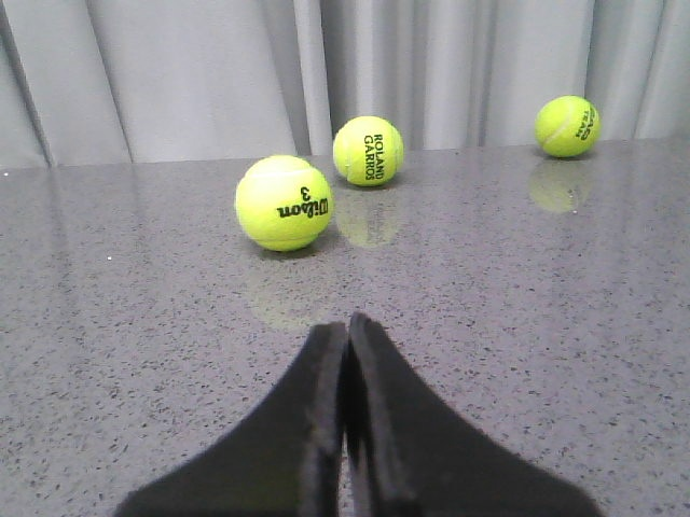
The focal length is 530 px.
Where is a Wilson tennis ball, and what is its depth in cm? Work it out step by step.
Pixel: (284, 198)
Opposite edges: (245, 173), (320, 232)
Span in the image = √((320 - 245)² + (232 - 173)²) = 95 px
Physical span ≈ 6.5 cm
Depth = focal length · physical span / span in the image = 530 · 6.5 / 95 = 36.3 cm
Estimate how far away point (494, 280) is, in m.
0.329
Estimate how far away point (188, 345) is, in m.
0.277
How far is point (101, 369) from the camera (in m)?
0.262
